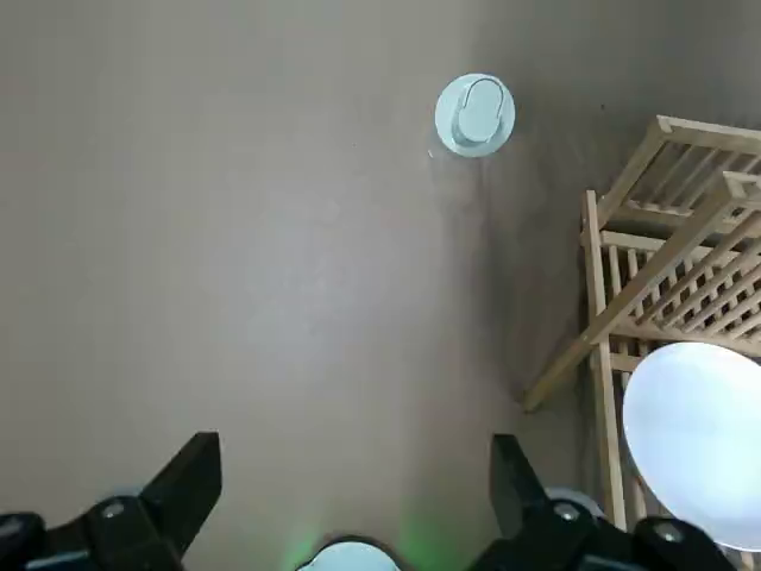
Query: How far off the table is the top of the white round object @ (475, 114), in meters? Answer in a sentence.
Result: Measured up from the table, the highest point of the white round object @ (475, 114) is at 0.253 meters.
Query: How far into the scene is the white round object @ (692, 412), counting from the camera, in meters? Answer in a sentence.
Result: The distance from the camera to the white round object @ (692, 412) is 0.445 meters.
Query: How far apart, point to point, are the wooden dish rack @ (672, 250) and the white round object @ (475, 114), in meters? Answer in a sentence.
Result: The actual distance between the wooden dish rack @ (672, 250) and the white round object @ (475, 114) is close to 0.193 meters.
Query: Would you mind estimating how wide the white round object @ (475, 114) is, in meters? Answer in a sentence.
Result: The width of the white round object @ (475, 114) is 0.058 meters.
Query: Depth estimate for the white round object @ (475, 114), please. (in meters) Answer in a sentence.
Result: The z-distance from the camera to the white round object @ (475, 114) is 0.323 meters.
